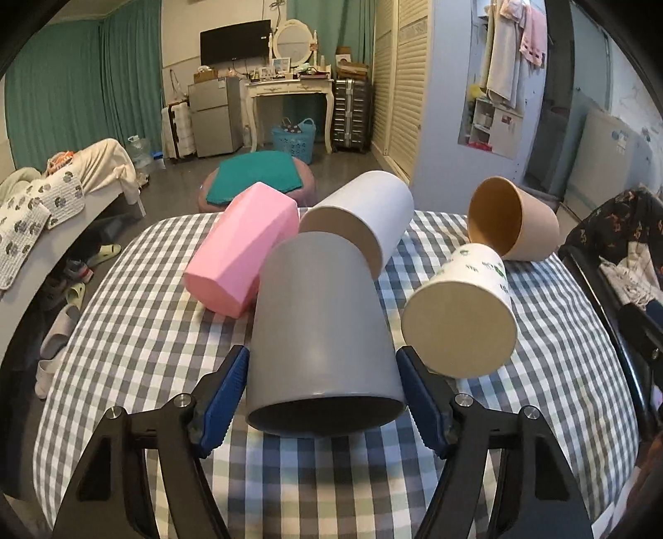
Depth estimate for the grey cup near (x=319, y=328), please.
The depth is 9.3cm.
As seen in the photo, which lies farther from the camera: pixel (x=278, y=193) or pixel (x=220, y=479)?
Pixel (x=278, y=193) is farther.
Tell me the depth offset from pixel (x=310, y=424) to pixel (x=120, y=202).
Close to 109.3cm.
Work out whether pixel (x=119, y=285) or pixel (x=444, y=309) is the more distant one.
Pixel (x=119, y=285) is the more distant one.
Estimate the true distance between the grey cup near (x=319, y=328) and pixel (x=310, y=424).
They're about 5.8cm apart.
